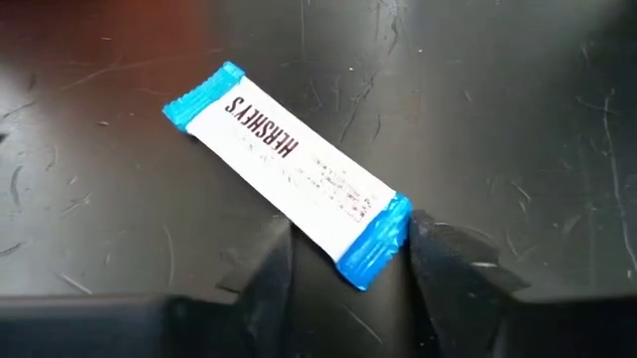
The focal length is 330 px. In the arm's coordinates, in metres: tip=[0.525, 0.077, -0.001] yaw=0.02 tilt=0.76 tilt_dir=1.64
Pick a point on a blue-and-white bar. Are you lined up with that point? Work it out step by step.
Blue-and-white bar: at (290, 172)
Where the gripper would land if lowered vertically: (348, 231)
Error right in the picture: about -0.019 m
Error up in the picture: about 0.018 m
Picture right, in the arm's axes = (cos(yaw), sin(yaw)) = (cos(0.02), sin(0.02)) = (1.000, 0.020)
Picture up, in the arm's axes = (-sin(yaw), cos(yaw)) = (-0.020, 1.000)
Move = error right * picture right + error up * picture up = -0.019 * (1.000, 0.020) + 0.018 * (-0.020, 1.000) = (-0.019, 0.018) m
Target = tip + move = (0.525, 0.077) + (-0.019, 0.018) = (0.506, 0.095) m
Length of the move = sqrt((-0.019)^2 + 0.018^2) = 0.026 m
Lined up (within 0.02 m)? 0.026 >= 0.02, so no
